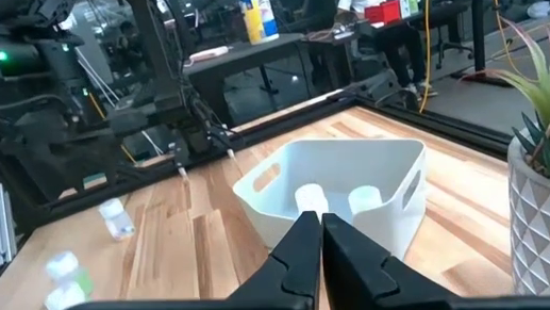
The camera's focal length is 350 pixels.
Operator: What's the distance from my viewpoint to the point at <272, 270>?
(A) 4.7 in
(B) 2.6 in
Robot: (B) 2.6 in
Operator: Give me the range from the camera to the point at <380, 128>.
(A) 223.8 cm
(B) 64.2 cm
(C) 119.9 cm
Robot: (B) 64.2 cm
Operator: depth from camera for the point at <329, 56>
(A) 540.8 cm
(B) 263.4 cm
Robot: (B) 263.4 cm
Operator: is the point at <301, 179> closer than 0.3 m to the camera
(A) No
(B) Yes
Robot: (A) No
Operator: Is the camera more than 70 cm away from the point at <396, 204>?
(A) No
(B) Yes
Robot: (A) No
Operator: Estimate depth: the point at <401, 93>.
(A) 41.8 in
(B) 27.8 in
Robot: (B) 27.8 in
